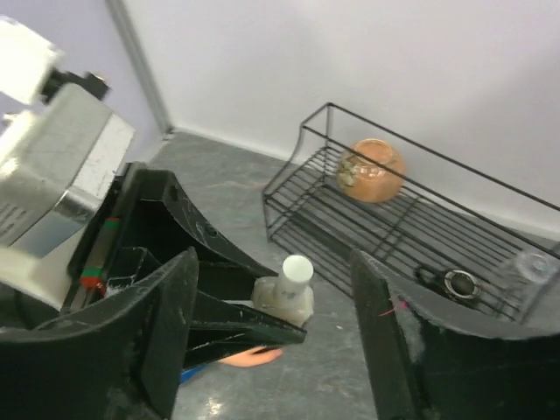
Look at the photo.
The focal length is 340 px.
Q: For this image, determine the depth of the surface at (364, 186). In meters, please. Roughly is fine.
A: About 0.60 meters
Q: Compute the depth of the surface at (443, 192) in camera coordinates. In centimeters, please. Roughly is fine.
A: About 78 centimeters
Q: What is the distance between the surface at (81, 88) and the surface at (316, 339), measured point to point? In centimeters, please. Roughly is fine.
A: About 60 centimeters
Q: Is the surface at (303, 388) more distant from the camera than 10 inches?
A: Yes
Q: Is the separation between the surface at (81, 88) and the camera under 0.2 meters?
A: Yes
